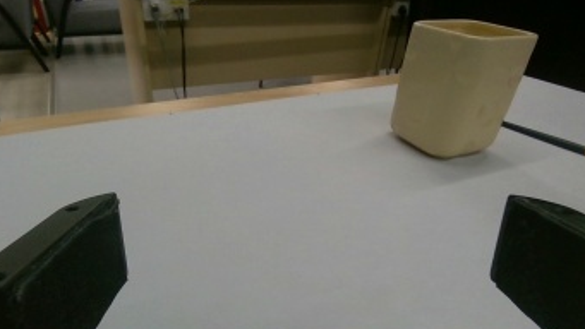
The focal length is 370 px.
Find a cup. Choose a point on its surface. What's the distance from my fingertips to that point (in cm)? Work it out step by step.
Where the fingertips would meet: pixel (302, 208), depth: about 11.2 cm
Cup: pixel (467, 55), depth: about 30.0 cm
Forward = object depth - fingertip depth = 30.0 - 11.2 = 18.8 cm
Right of the fingertips: about 15.1 cm
Down from the fingertips: about -12.1 cm
Straight-line distance = sqrt(forward^2 + right^2 + down^2) = sqrt(18.8^2 + 15.1^2 + (-12.1)^2) = 27.0 cm
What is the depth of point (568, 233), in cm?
7.8
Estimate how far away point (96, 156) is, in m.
0.333
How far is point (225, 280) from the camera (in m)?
0.220
